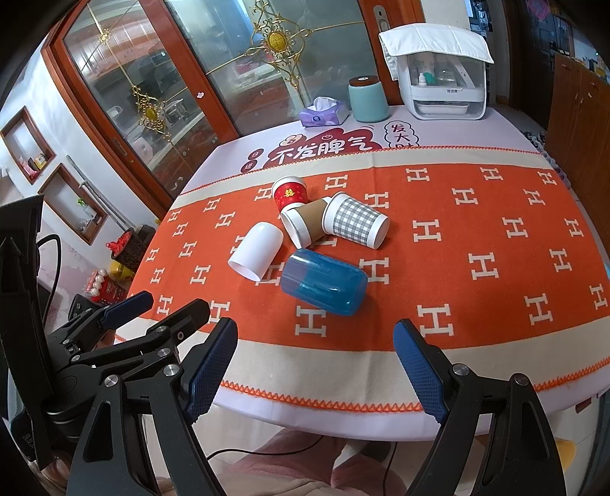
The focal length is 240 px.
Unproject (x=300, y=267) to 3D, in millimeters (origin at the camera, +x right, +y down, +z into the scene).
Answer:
(-17, 8, 319)

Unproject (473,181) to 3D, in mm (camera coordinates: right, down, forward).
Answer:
(340, -171, 391)

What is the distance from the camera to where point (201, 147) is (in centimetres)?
175.6

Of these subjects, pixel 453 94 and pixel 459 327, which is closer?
pixel 459 327

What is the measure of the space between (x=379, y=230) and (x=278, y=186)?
22.5 cm

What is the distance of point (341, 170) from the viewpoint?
524 mm

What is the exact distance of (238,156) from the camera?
2.500 ft

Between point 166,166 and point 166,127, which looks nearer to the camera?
point 166,127

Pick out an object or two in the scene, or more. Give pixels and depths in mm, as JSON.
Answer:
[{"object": "grey checked cup", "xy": [356, 221], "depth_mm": 346}, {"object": "blue plastic cup", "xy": [324, 281], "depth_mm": 304}, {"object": "red cup", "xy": [290, 193], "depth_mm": 428}, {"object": "white cup", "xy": [257, 248], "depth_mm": 389}, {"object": "brown paper cup", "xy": [305, 223], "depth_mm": 371}]

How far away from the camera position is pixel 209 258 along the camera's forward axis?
491 millimetres

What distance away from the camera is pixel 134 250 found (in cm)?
123.5

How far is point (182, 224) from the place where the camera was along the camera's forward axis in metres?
0.62

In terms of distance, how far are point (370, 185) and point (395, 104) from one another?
1.681 feet

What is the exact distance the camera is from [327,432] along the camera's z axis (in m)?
0.25

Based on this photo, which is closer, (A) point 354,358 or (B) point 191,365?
(B) point 191,365

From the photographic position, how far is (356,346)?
302mm

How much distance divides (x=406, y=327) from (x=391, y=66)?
84.7 cm

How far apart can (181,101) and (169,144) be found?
0.62 m
